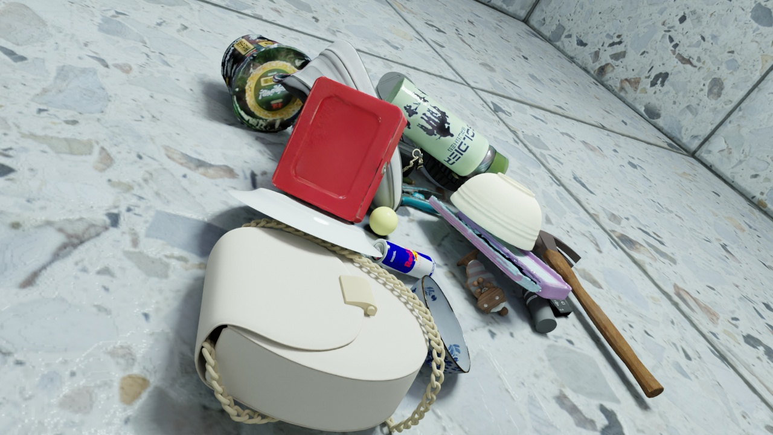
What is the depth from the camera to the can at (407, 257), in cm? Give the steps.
Opposite edges: (373, 244), (435, 267)
Physical size across the line of sight ≈ 8.5 cm
Size in pixels = √((435 - 373)² + (267 - 244)²) = 66 px
Focal length ≈ 550 px
Depth = focal length × physical size / size in pixels = 550 × 8.5 / 66 = 70.8 cm
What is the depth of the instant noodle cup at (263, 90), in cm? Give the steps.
Opposite edges: (263, 36), (263, 132)
Physical size across the line of sight ≈ 14.7 cm
Size in pixels = 132 - 36 = 96 px
Depth = focal length × physical size / size in pixels = 550 × 14.7 / 96 = 84.2 cm
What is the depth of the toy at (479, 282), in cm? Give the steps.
Opposite edges: (467, 253), (502, 316)
Physical size across the line of sight ≈ 10.0 cm
Size in pixels = √((502 - 467)² + (316 - 253)²) = 72 px
Depth = focal length × physical size / size in pixels = 550 × 10.0 / 72 = 76.4 cm
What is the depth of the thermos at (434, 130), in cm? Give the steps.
Opposite edges: (380, 77), (505, 173)
Physical size across the line of sight ≈ 26.1 cm
Size in pixels = √((505 - 380)² + (173 - 77)²) = 158 px
Depth = focal length × physical size / size in pixels = 550 × 26.1 / 158 = 90.9 cm
